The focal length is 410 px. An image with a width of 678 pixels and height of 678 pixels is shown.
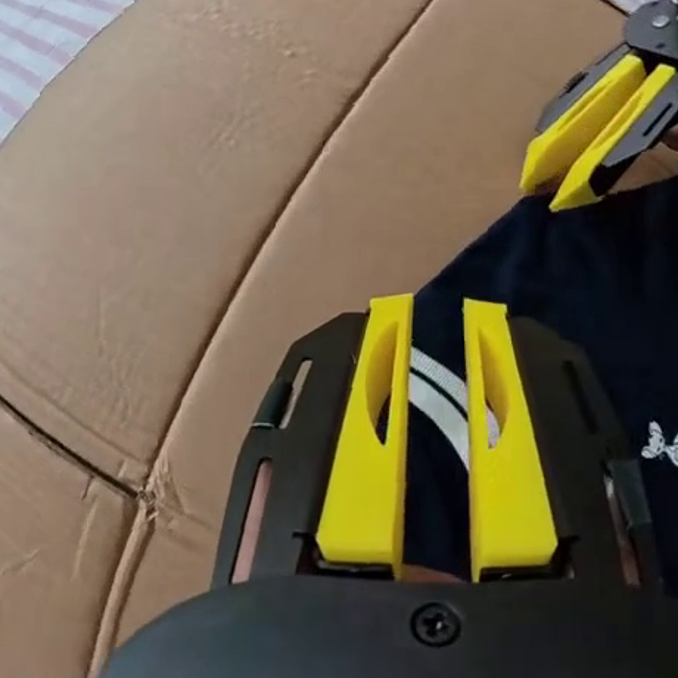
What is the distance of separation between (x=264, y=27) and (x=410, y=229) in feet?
0.900

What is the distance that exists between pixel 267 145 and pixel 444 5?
0.290 metres

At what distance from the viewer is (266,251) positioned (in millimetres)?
324

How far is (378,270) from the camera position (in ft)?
1.061

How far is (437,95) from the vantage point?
354 millimetres

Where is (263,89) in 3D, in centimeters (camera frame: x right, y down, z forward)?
(-8.0, -23.0, 34.6)

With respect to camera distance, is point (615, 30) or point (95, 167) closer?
point (95, 167)

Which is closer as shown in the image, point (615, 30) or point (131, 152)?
point (131, 152)

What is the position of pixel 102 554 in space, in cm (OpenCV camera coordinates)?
(-19.5, 17.1, 28.5)

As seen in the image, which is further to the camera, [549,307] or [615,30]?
[615,30]

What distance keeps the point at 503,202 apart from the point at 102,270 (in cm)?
35.0

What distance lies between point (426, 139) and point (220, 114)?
0.192 meters

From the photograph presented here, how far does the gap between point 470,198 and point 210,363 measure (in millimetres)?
256

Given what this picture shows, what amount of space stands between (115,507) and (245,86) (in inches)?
14.82

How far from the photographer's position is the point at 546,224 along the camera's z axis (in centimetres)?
31.8

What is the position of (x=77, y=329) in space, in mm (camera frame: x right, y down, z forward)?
(-215, -4, 308)

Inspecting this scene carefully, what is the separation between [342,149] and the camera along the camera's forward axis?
341 mm

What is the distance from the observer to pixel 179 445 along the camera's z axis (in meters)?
0.301

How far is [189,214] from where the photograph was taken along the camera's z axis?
325 millimetres

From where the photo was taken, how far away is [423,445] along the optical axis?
292 mm

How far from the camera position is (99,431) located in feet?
0.982
